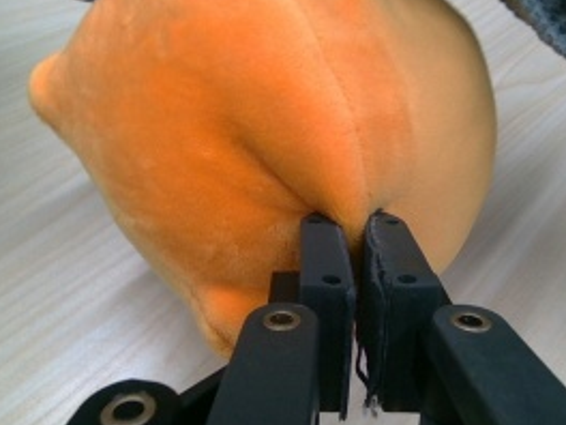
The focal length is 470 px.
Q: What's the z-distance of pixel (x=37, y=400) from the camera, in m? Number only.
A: 0.156
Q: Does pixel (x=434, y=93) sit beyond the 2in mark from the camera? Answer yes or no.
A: Yes
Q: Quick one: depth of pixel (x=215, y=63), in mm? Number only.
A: 87
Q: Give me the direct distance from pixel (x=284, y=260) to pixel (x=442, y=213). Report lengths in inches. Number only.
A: 1.5
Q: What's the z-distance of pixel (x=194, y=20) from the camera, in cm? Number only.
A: 8.7
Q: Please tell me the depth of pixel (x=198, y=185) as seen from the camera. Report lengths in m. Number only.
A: 0.097
